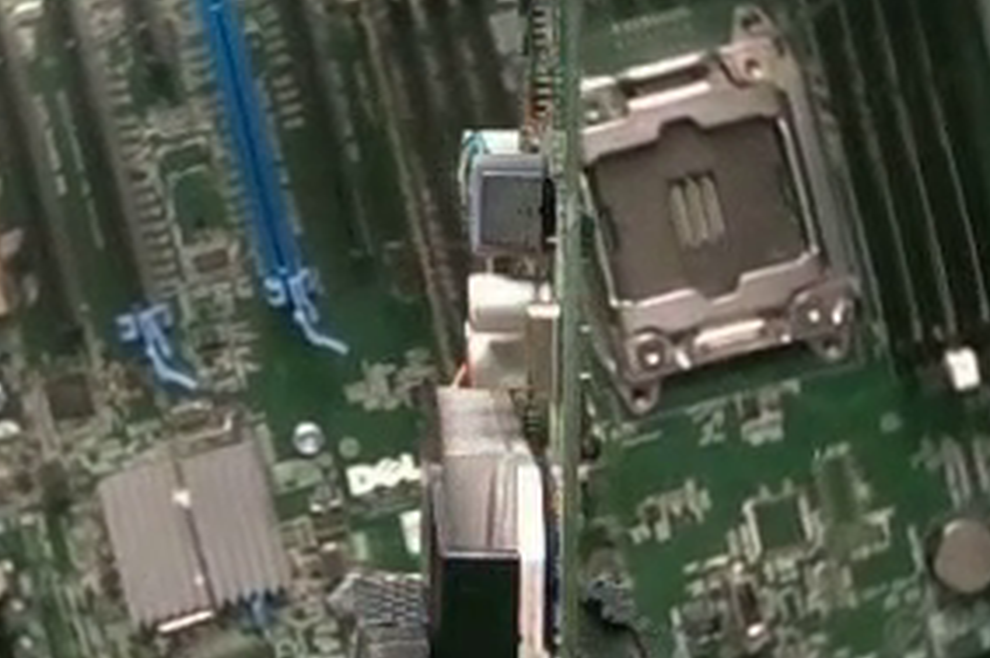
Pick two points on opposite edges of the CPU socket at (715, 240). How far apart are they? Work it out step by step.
Actual size ≈ 8.5 cm
Edges: (670, 60), (745, 355)
Size in pixels = √((745 − 670)² + (355 − 60)²) = 304 px
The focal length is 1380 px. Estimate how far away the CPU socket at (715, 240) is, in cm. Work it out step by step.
Distance = focal length × actual size ÷ size in pixels = 1380 × 8.5 ÷ 304 = 38.6 cm
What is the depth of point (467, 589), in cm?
12.4
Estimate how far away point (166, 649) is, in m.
0.382
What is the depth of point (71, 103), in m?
0.381
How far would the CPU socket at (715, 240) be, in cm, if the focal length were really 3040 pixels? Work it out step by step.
Distance = focal length × actual size ÷ size in pixels = 3040 × 8.5 ÷ 304 = 85.0 cm
